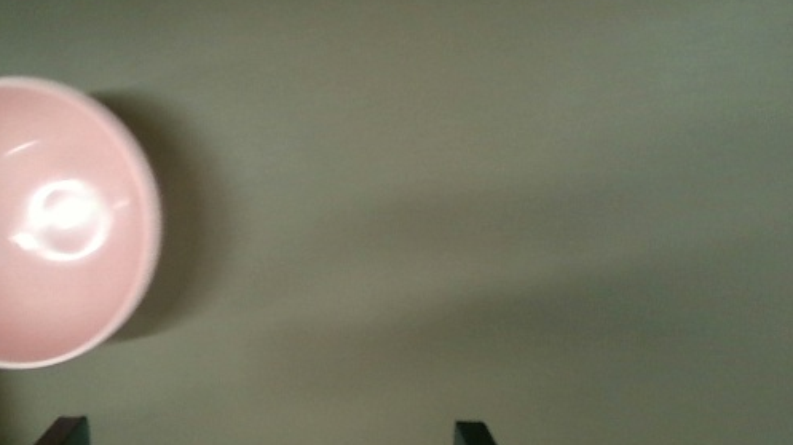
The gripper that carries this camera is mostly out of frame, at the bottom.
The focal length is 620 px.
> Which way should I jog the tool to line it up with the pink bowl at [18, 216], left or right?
left
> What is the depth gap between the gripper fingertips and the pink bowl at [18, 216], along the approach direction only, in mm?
175mm
